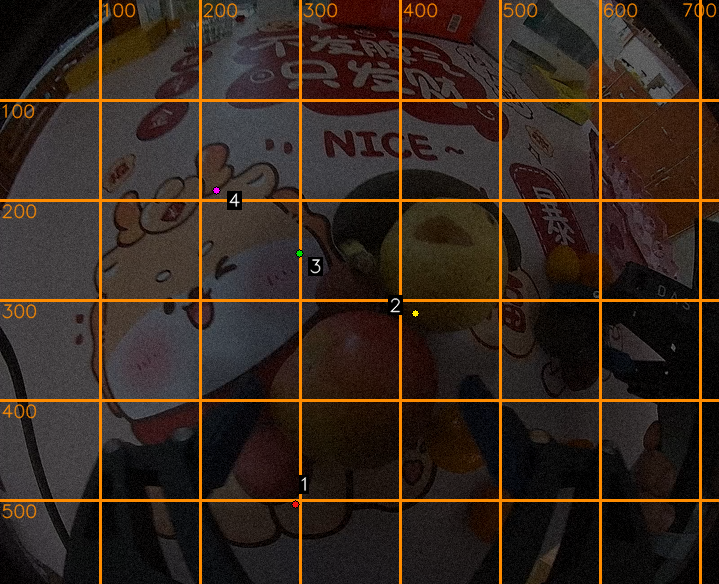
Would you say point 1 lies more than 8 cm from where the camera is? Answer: yes
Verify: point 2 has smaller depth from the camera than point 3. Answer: yes
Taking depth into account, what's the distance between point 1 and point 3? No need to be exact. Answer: around 14 cm
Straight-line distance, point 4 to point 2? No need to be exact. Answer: around 15 cm
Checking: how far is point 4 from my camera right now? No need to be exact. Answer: around 15 cm
